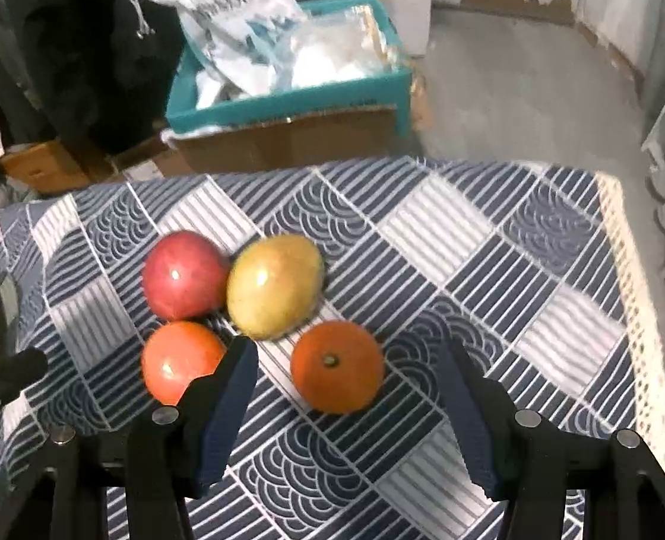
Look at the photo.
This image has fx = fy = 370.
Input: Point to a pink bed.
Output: I don't see the pink bed anywhere in the frame.
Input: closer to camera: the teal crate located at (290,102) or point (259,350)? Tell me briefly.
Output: The nearer one is point (259,350).
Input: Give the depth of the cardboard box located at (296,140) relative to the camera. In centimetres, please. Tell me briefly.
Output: The cardboard box located at (296,140) sits about 50.9 cm away.
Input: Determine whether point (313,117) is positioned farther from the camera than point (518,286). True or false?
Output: True.
